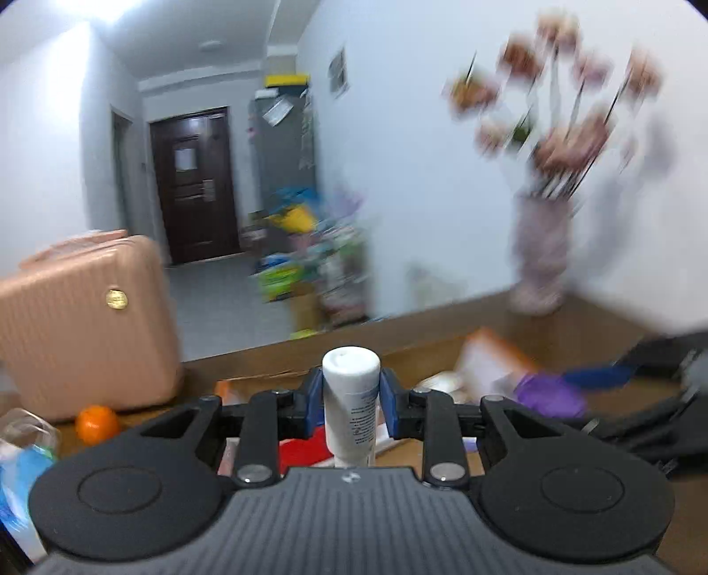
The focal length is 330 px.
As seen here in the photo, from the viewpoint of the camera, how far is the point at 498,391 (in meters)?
0.35

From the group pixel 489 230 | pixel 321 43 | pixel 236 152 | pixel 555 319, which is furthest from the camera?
pixel 236 152

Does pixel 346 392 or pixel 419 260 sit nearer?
pixel 346 392

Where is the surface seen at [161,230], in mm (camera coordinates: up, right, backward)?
(897, -2602, -3924)

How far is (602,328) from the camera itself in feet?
1.64

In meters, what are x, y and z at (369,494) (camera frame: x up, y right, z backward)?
(-0.035, 0.003, -0.051)

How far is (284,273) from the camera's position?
8.777 ft

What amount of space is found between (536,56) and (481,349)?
41.8 centimetres

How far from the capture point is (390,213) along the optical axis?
65.45 inches

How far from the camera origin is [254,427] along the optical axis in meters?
0.08

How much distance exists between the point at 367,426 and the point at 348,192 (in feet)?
7.15

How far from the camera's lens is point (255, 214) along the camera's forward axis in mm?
3900

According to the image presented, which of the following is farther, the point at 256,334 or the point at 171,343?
the point at 256,334

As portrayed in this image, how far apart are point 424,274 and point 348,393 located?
137.2 centimetres

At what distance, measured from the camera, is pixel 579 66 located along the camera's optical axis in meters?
0.30

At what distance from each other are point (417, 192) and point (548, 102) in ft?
2.62

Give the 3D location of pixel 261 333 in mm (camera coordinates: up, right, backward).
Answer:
(-261, -628, -2235)

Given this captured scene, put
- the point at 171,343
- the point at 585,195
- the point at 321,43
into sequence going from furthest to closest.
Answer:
the point at 321,43 → the point at 585,195 → the point at 171,343

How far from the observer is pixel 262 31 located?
251.8cm

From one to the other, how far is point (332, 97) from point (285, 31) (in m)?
1.26

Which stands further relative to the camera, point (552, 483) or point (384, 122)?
point (384, 122)

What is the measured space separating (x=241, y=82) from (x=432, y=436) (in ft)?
15.79

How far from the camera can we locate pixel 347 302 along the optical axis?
217.2 cm
